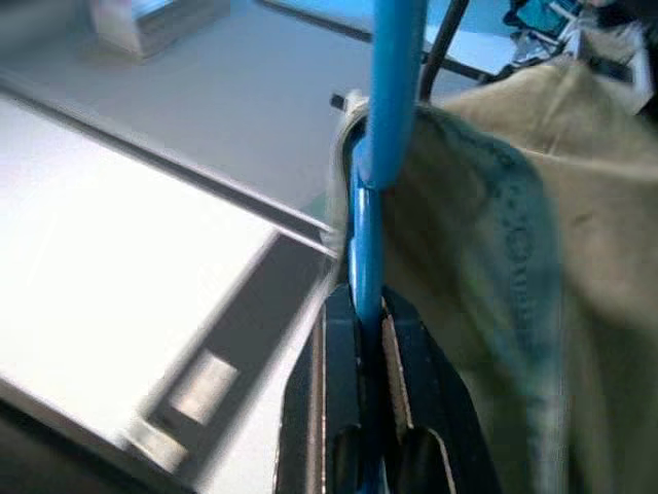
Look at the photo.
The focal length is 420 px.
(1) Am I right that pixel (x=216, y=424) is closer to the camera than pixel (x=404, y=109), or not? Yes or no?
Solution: no
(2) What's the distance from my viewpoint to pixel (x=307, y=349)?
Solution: 8 centimeters
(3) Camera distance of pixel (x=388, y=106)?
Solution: 7 centimeters
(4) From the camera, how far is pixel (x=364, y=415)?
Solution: 7 centimeters
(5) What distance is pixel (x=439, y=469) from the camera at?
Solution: 6 centimeters
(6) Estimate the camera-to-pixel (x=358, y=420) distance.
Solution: 6 centimeters
